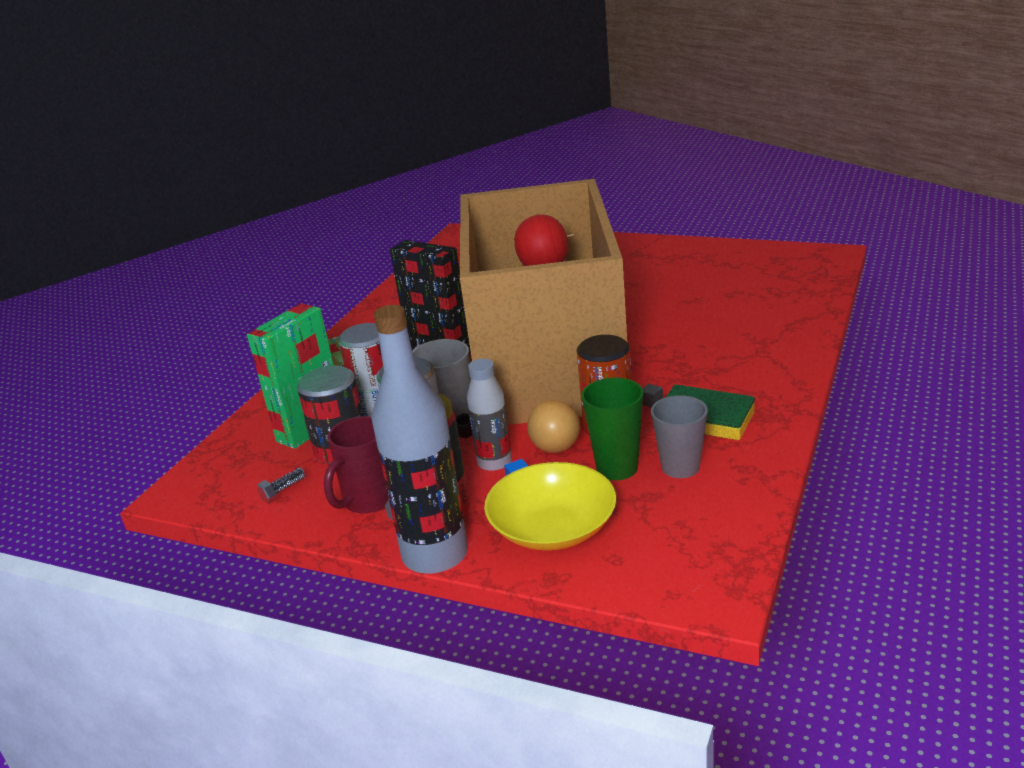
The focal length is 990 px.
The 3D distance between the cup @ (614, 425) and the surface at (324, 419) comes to 0.37 m.
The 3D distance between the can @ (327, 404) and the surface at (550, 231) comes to 0.38 m.
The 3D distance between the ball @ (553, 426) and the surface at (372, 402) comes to 0.28 m.
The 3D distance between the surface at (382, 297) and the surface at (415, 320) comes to 0.24 m.
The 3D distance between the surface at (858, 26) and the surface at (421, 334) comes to 2.97 m.
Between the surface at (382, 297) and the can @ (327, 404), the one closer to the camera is the can @ (327, 404).
